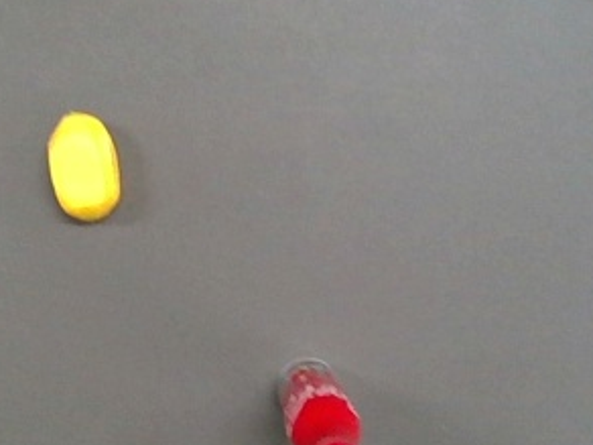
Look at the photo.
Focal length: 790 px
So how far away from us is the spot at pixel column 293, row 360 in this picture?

65.7 centimetres.

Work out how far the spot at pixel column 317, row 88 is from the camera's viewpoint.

64.4 centimetres.

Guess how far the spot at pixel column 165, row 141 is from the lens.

63.4 centimetres.

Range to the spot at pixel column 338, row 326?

66.0 centimetres.

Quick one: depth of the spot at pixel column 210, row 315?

64.7 centimetres.

